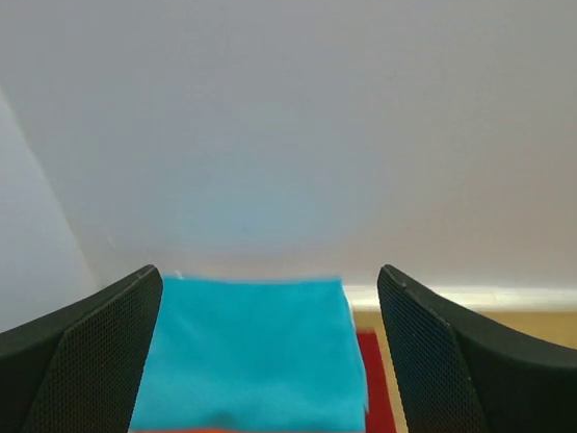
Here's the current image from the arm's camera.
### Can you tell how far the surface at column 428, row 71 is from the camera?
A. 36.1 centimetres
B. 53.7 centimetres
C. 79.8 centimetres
A

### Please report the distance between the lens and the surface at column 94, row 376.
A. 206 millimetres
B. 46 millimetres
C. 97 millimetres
C

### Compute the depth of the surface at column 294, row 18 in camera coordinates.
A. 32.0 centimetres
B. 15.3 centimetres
A

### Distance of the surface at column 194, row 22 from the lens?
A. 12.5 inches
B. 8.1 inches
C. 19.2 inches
A

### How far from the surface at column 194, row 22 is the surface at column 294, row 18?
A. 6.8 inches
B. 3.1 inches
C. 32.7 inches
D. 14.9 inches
B

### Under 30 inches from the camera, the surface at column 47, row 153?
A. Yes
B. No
A

